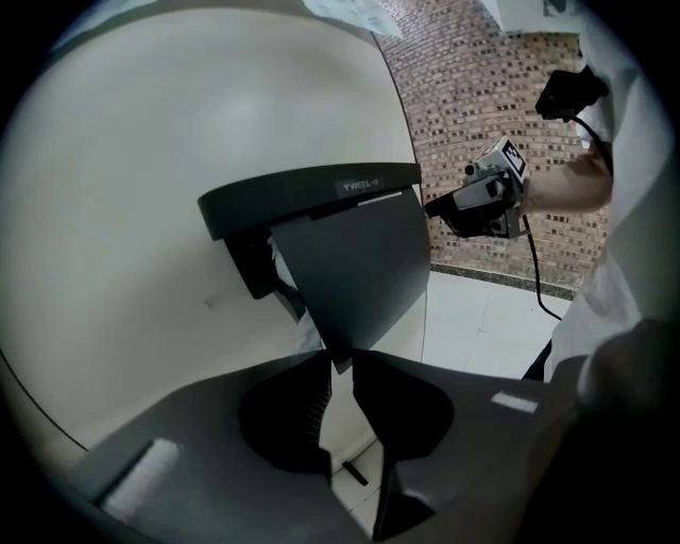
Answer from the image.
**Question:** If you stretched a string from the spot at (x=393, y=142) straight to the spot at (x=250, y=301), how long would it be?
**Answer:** Approx. 13.0 in

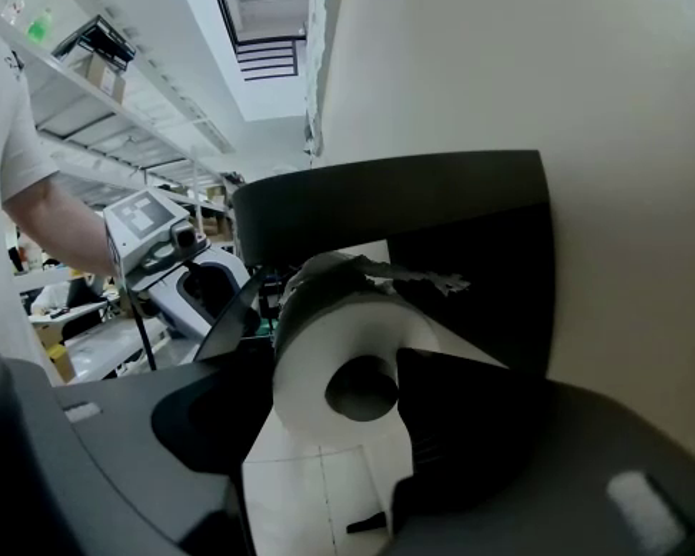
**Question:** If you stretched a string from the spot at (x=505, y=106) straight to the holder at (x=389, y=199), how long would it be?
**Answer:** Approx. 3.2 in

